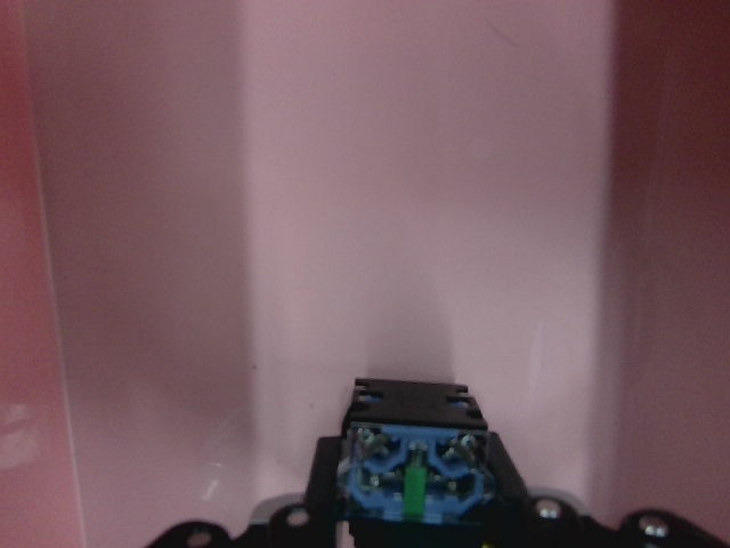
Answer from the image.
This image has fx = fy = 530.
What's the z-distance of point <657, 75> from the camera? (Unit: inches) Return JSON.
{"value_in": 5.5}

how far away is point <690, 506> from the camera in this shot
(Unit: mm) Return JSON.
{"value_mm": 159}

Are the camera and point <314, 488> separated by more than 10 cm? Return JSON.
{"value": true}

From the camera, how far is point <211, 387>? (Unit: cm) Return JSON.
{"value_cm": 15.8}

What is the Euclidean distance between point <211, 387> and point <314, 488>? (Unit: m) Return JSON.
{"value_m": 0.049}

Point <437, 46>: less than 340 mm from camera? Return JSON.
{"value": true}

